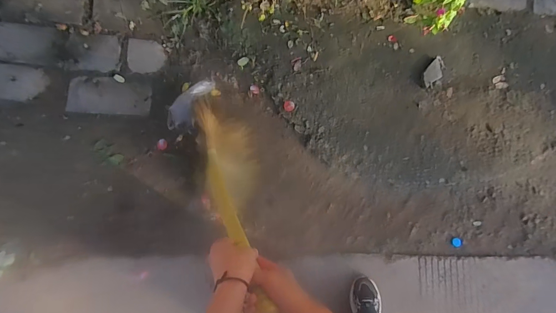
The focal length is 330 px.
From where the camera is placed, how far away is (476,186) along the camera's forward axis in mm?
1296

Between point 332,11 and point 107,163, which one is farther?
point 332,11

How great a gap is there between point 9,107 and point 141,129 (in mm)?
456

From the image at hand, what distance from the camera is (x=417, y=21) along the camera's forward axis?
129.8 centimetres

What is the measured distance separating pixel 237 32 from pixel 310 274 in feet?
3.037

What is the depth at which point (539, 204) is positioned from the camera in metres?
1.326

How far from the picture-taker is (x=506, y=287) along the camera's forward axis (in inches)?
49.40

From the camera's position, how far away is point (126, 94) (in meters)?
1.198

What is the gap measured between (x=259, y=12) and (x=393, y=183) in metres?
0.809

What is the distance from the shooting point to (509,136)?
1.326 metres

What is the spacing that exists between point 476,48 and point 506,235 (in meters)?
0.747

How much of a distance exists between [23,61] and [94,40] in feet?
0.828

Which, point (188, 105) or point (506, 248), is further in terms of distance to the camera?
point (506, 248)

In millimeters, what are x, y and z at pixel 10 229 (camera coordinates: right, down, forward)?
(-910, 248, 1133)

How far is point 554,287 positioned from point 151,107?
1658 mm

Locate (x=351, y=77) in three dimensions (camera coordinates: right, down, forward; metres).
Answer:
(0.281, -0.302, 1.275)

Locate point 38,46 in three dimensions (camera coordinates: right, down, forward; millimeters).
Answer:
(-850, -391, 1184)

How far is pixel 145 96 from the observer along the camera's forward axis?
3.941 feet

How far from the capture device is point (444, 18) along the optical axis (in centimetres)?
112.6

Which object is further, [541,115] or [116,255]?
[541,115]

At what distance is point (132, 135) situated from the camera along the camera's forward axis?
1175 mm
